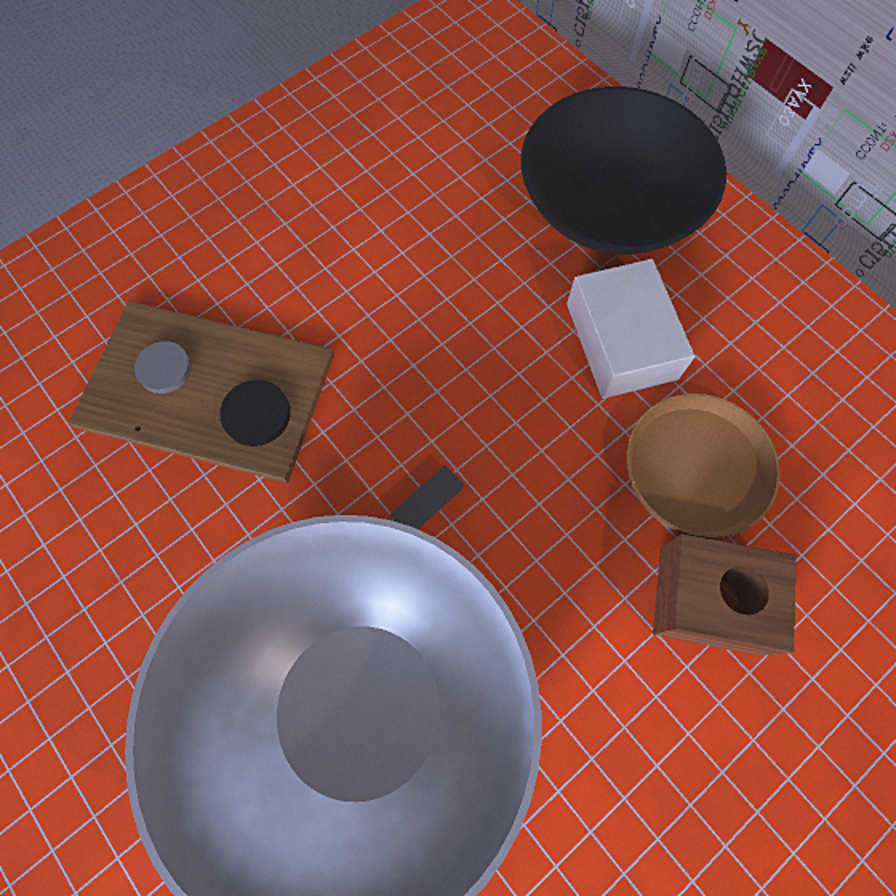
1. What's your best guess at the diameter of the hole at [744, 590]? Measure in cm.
3 cm.
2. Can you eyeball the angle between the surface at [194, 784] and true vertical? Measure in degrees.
27°.
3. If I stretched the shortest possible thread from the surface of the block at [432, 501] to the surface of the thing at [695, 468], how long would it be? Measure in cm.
11 cm.
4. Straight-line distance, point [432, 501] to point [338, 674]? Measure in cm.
12 cm.
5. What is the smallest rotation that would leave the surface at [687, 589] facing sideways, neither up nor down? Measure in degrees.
88°.
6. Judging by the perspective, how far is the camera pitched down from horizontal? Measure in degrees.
70°.
